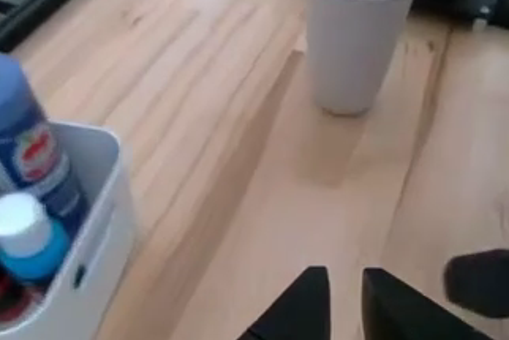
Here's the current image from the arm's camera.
Depth-wise, along the approach, the white tub at (62, 288) lies in front of the fingers by 13 centimeters.
To line up with the white tub at (62, 288), the gripper must shift left.
